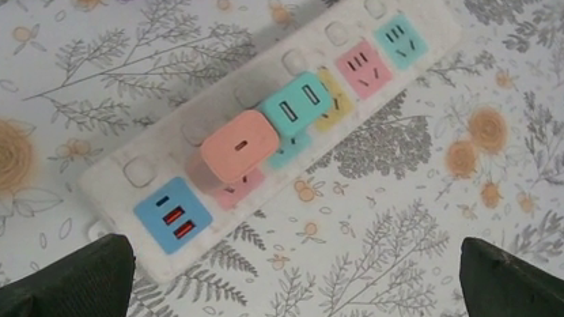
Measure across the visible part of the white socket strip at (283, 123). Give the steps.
Physical size ~ 7.6 cm
Opposite edges: (241, 68), (313, 163)
Apparent size = sqrt((313 - 241)**2 + (163 - 68)**2) = 119 px
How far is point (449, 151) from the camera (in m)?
0.427
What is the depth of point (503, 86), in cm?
46.3
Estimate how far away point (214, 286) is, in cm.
33.7
